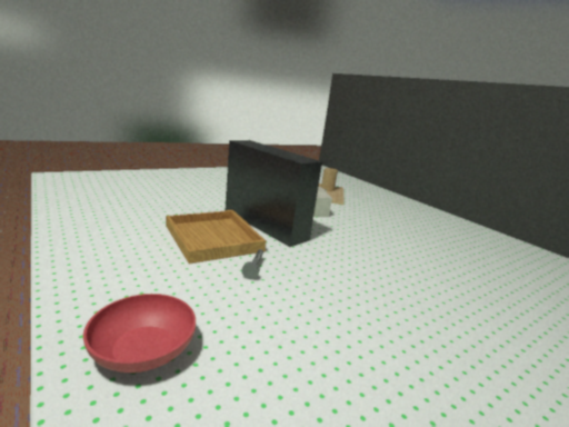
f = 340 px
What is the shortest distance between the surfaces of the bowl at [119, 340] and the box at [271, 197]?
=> roughly 289 millimeters
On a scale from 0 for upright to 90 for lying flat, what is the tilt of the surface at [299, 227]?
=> roughly 0 degrees
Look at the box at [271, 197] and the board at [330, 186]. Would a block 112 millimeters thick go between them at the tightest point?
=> yes
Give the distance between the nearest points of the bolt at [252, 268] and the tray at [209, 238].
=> roughly 18 millimeters
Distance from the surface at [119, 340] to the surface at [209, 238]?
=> roughly 290 millimeters
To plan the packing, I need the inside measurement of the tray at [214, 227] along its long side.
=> roughly 153 millimeters
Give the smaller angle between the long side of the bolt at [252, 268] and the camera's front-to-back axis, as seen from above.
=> roughly 8 degrees
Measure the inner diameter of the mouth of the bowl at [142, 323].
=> roughly 108 millimeters
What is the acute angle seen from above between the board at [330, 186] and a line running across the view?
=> roughly 81 degrees
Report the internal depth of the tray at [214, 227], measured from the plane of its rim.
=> roughly 18 millimeters
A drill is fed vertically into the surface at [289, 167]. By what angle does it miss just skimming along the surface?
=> roughly 1 degree
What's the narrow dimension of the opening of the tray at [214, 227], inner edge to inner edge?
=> roughly 134 millimeters
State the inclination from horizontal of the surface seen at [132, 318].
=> roughly 38 degrees
